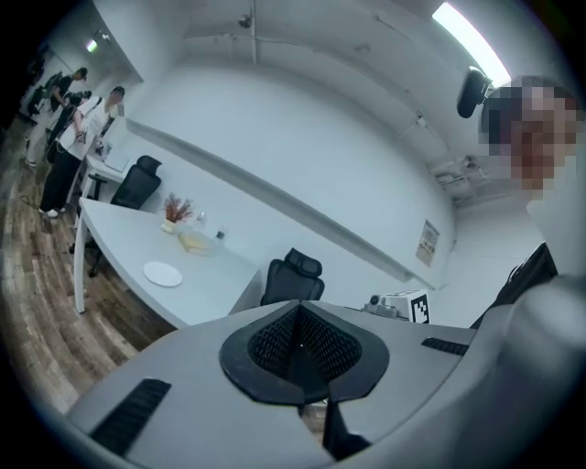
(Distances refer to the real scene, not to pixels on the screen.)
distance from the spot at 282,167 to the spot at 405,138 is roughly 5.9 feet
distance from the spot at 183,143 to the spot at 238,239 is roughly 4.2 feet
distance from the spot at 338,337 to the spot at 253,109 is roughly 6.1 feet
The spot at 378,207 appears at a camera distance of 4.4 feet.
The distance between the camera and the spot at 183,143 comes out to 3.7 feet.
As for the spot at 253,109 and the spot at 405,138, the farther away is the spot at 405,138.
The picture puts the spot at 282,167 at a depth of 4.0 feet.
